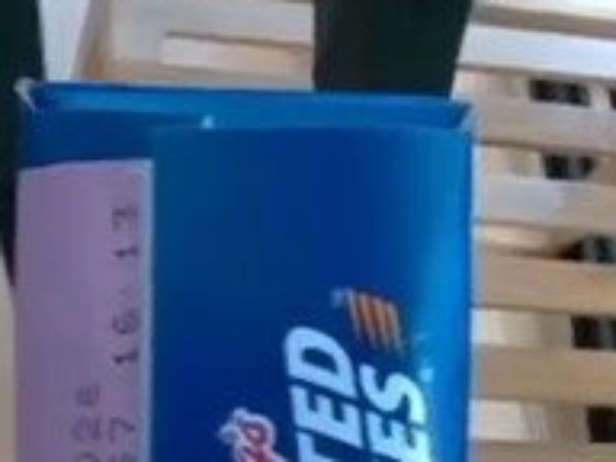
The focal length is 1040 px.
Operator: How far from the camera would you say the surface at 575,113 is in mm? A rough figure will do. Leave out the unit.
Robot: 348
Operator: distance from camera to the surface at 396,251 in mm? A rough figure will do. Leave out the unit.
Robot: 89
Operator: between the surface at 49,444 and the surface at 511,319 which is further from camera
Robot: surface at 511,319
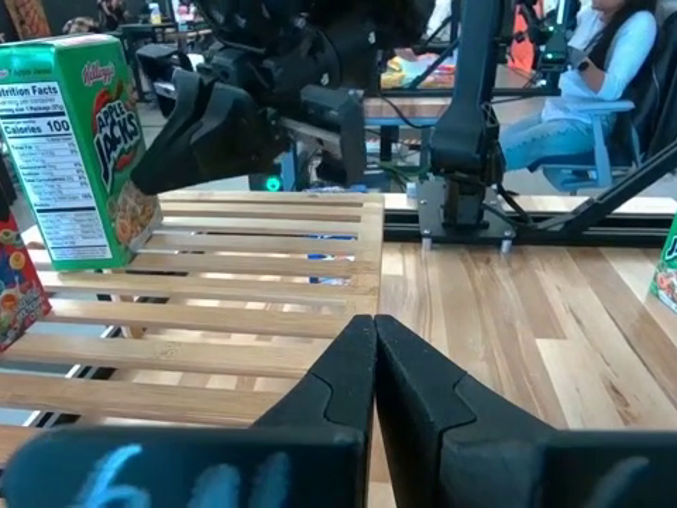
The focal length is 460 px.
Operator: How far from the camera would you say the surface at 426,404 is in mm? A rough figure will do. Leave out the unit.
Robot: 65
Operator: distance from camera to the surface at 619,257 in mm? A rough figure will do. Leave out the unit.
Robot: 601
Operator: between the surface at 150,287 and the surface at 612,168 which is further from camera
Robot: surface at 612,168
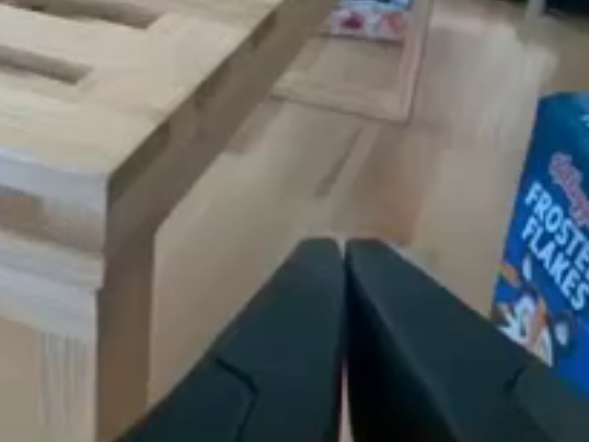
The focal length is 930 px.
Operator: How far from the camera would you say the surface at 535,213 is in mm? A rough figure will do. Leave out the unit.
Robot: 267
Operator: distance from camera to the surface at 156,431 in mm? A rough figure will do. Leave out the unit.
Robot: 64
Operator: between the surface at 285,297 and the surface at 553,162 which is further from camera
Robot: surface at 553,162
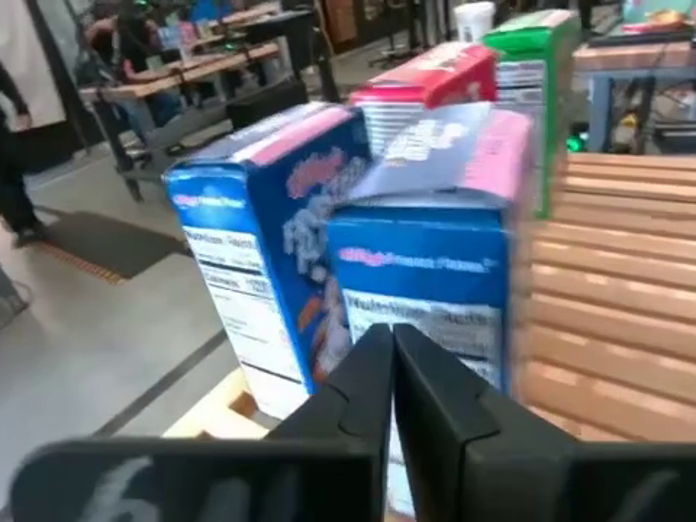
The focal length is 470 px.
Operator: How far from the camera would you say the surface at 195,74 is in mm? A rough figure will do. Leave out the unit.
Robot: 3510
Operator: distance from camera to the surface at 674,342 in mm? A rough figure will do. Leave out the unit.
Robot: 213
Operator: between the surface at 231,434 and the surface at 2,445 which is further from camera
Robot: surface at 2,445
